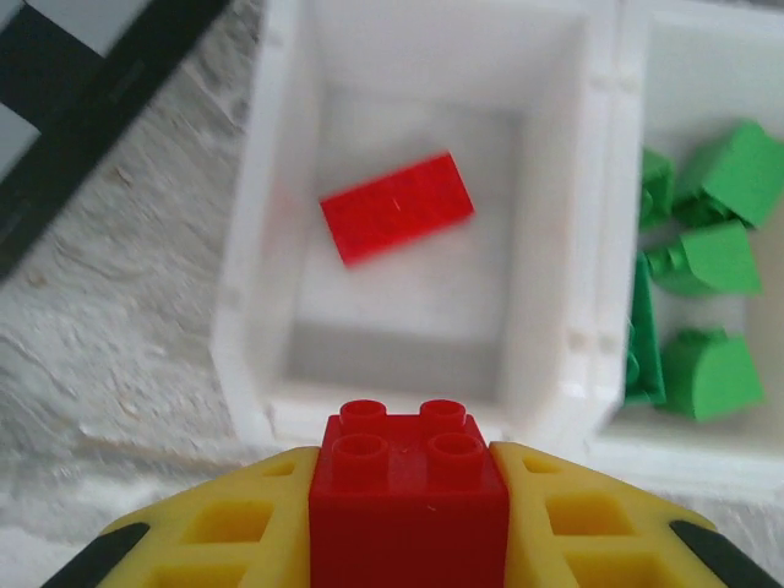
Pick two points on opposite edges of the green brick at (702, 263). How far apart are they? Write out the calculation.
Physical span: about 2.9 cm
Opposite edges: (694, 230), (710, 294)
Apparent span = sqrt((710 - 694)^2 + (294 - 230)^2) = 66 px
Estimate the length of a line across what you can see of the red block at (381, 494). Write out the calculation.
Physical span: about 2.9 cm
Opposite edges: (310, 494), (507, 494)
Apparent span = 507 - 310 = 197 px
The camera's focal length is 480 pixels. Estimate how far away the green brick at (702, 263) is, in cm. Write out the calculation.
Depth = focal length * physical span / apparent span = 480 * 2.9 / 66 = 21.1 cm
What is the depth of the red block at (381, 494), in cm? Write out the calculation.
Depth = focal length * physical span / apparent span = 480 * 2.9 / 197 = 7.1 cm
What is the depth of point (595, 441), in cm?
18.3
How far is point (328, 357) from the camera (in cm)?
22.6
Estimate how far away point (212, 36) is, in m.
0.241
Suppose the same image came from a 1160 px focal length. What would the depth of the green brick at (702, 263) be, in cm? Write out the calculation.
Depth = focal length * physical span / apparent span = 1160 * 2.9 / 66 = 51.0 cm
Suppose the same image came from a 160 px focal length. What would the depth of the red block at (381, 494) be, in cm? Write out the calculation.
Depth = focal length * physical span / apparent span = 160 * 2.9 / 197 = 2.4 cm
